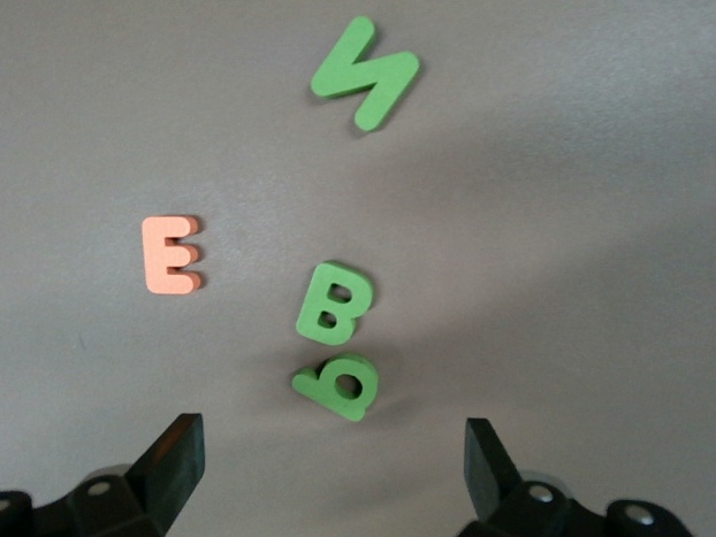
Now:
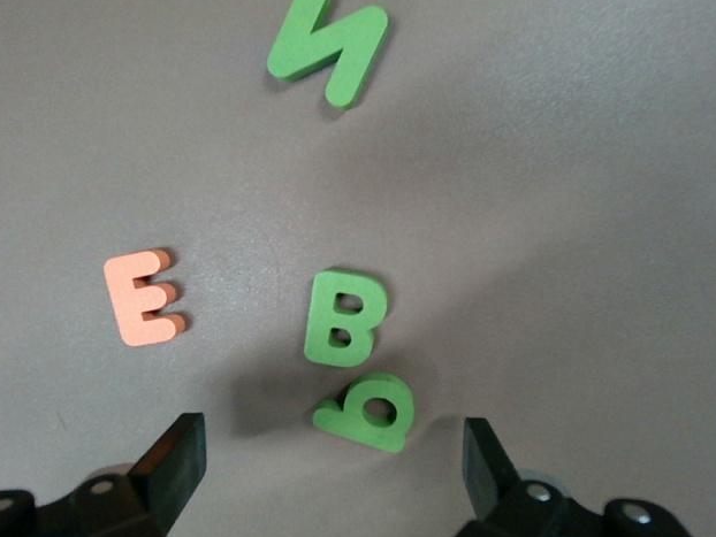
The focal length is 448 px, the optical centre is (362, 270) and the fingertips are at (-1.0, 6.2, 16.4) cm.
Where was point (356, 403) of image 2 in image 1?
[330, 375]
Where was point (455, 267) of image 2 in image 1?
[434, 280]
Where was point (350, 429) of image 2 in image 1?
[321, 396]
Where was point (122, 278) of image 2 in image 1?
[156, 235]
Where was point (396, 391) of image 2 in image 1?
[365, 372]
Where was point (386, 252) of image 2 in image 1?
[379, 256]
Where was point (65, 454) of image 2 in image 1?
[79, 371]
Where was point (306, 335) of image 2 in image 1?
[300, 312]
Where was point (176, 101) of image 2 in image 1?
[228, 95]
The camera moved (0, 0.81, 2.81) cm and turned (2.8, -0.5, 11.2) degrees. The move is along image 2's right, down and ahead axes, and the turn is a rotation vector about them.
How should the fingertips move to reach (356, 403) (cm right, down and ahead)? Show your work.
Same point in image 1: (330, 375)
Lens distortion: small
Corrected for the turn = (330, 375) rotated by (-2.8, 0.5, -11.2) degrees = (357, 402)
Shift in x = 357 - 356 = 1 px, too small to triangulate
Depth: about 15.2 cm
Right of the camera = (x - centre x) * depth / focal length = (356 - 362) * 15.2 / 448 = -0.2 cm
Down from the camera = (y - centre y) * depth / focal length = (403 - 270) * 15.2 / 448 = 4.5 cm
From the fingertips = (right, down, depth) - fingertips = (-0.2, 4.5, 15.2) - (-1.0, 6.2, 16.4) = (0.8, -1.7, -1.2) cm
Between the fingers? maybe
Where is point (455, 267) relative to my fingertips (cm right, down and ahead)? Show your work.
Same point in image 1: (434, 280)
Lens distortion: small
Corrected for the turn = (434, 280) rotated by (-2.8, 0.5, -11.2) degrees = (441, 287)
Shift in y = 287 - 267 = 20 px
Pixels from centre = 287 - 270 = 17 px
Depth = (focal length * move down - pixels from centre * move ahead) / shift = (448 * 0.81 - 17 * 2.81) / 20 = (362.88 - 47.77) / 20 = 315.11 / 20 = 15.8 cm
Right of the camera = (x - centre x) * depth / focal length = (455 - 362) * 15.8 / 448 = 3.3 cm
Down from the camera = (y - centre y) * depth / focal length = (267 - 270) * 15.8 / 448 = -0.1 cm
From the fingertips = (right, down, depth) - fingertips = (3.3, -0.1, 15.8) - (-1.0, 6.2, 16.4) = (4.3, -6.3, -0.6) cm
Between the fingers? no
